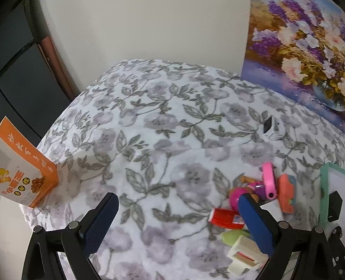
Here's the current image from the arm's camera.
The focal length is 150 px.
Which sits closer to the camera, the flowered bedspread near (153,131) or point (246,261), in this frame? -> point (246,261)
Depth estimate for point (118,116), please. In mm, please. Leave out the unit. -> 340
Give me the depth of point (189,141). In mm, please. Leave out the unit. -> 274
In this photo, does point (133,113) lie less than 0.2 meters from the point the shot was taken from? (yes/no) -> No.
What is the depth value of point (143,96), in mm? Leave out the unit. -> 373
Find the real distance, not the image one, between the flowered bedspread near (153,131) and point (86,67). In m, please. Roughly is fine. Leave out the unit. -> 0.87
